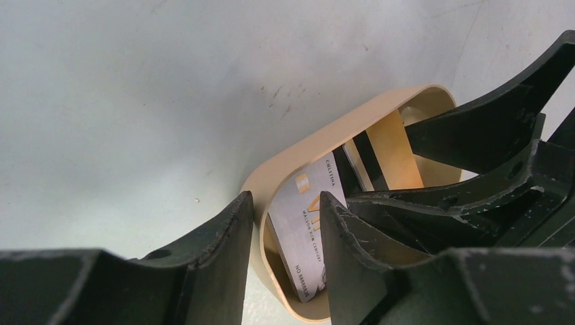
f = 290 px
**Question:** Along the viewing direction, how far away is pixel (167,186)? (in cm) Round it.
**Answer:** 16 centimetres.

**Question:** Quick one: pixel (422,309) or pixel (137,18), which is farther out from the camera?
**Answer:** Pixel (137,18).

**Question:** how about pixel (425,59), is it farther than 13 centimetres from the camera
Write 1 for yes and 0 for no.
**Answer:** 1

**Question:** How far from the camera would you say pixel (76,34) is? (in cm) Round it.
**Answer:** 13 centimetres.

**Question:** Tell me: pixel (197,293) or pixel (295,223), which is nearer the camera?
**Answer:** Pixel (197,293).

